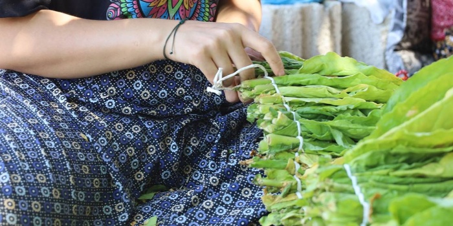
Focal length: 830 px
Query: What is the distance between the spot at (186,6) and the dark bracelet cord at pixel (173,37), measured point to point?
[1] 0.078 m
[2] 0.172 m
Result: 2
Query: What is the distance between the green tobacco leaf at pixel (344,67) and the spot at (239,155), measured point to point?
[1] 0.197 m
[2] 0.094 m
Result: 1
Query: What is the distance between the spot at (279,170) and the spot at (43,43), measured point to point?
[1] 0.051 m
[2] 0.202 m
[3] 0.102 m
[4] 0.401 m
Result: 4
Query: In this picture, how far from the camera is the green tobacco leaf at pixel (344,67)?
[1] 1.183 m
[2] 0.377 m
[3] 0.667 m
Result: 1
Query: What's the range from the camera to the dark bracelet cord at pixel (173,37)?
[1] 0.618 m
[2] 1.159 m
[3] 0.175 m
[4] 0.329 m
Result: 2
Query: Looking at this photo, what's the depth of the spot at (43,43)?
[1] 2.618 m
[2] 1.191 m
Result: 2
Query: Depth to the spot at (279,170), please.
[1] 0.610 m
[2] 0.357 m
[3] 1.043 m
Result: 3
